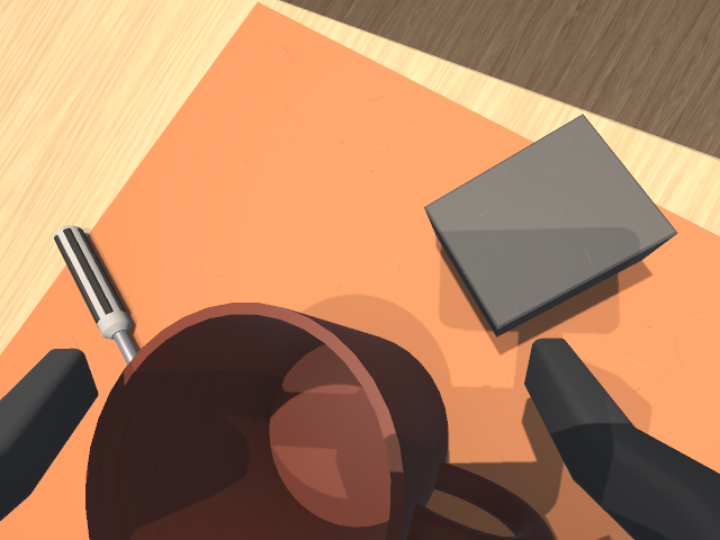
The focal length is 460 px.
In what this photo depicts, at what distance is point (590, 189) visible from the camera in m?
0.161

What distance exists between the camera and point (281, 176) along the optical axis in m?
0.244

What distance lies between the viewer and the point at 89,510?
0.118 metres

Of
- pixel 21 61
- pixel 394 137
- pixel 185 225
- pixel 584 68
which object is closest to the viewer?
pixel 394 137

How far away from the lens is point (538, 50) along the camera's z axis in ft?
3.364

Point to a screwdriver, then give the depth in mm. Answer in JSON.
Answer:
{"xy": [96, 288], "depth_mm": 244}

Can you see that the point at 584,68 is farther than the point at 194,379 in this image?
Yes

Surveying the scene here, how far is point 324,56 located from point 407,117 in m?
0.062

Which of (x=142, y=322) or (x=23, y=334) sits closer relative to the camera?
(x=142, y=322)

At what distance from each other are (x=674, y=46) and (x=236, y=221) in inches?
42.72

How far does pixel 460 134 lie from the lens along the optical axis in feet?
0.727

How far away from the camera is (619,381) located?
182 millimetres

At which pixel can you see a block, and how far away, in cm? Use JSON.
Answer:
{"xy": [547, 225], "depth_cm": 16.2}

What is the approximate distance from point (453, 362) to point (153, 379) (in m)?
0.121

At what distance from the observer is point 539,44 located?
1.027 m

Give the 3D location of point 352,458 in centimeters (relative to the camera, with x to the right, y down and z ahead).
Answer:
(-0.3, 8.1, 20.0)

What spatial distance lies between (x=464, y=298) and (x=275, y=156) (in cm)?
12.4

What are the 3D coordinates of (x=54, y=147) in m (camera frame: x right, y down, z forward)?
(-0.195, -0.078, 0.296)

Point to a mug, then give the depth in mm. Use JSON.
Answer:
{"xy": [280, 439], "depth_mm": 211}

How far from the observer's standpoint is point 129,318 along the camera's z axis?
25.1 centimetres
